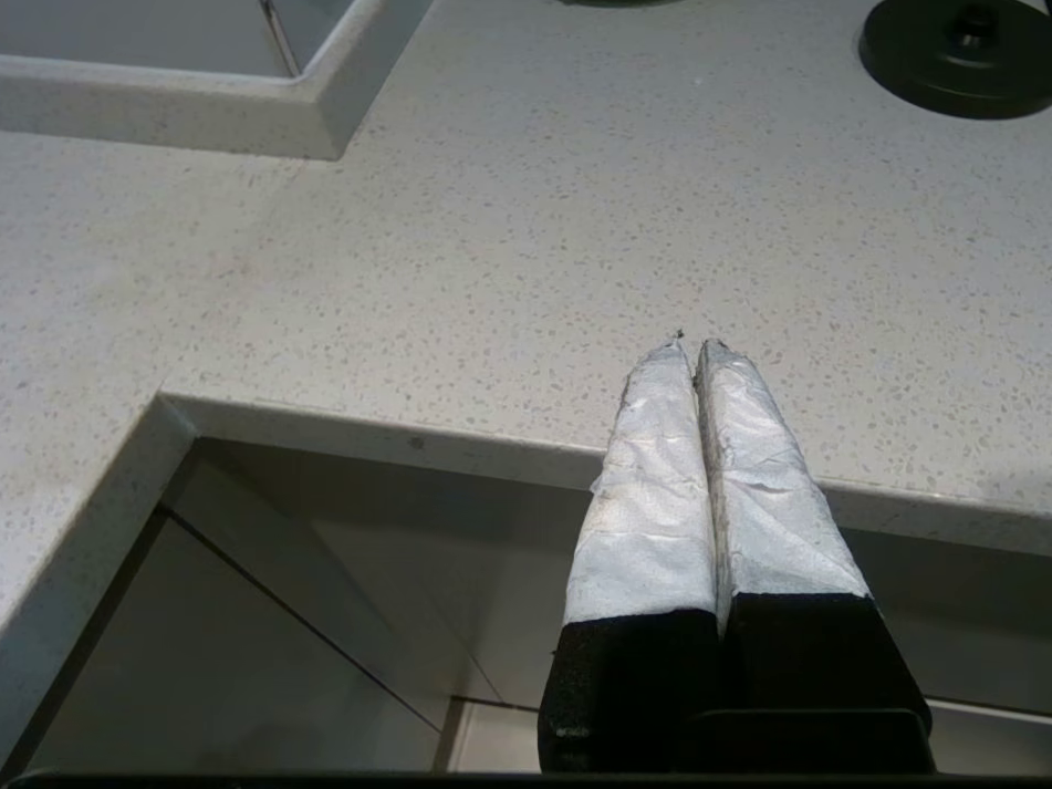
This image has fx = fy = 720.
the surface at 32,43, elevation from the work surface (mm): 54
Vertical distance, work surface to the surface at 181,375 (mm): 0
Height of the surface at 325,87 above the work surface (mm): 40
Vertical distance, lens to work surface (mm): 284
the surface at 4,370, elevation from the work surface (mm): 0
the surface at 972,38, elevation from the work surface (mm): 18
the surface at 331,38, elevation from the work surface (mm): 46
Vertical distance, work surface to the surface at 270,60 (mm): 57
